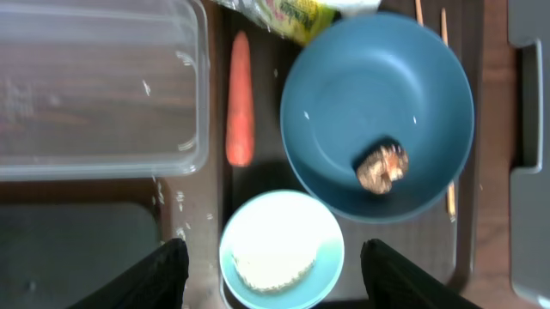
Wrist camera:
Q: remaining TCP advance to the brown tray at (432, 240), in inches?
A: approx. 7.3 in
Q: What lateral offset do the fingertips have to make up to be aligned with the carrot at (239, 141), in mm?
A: 36 mm to the left
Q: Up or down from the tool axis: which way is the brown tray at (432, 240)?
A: down
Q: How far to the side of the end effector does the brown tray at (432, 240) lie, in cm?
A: 18.9 cm to the right
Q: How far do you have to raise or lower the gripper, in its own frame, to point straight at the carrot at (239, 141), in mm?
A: 37 mm down
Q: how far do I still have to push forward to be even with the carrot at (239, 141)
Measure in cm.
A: approx. 18.2 cm
